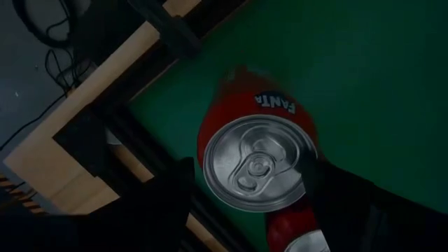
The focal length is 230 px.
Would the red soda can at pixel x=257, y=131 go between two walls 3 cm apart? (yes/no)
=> no
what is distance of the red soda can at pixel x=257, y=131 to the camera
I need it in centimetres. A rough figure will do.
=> Its depth is about 10 cm.
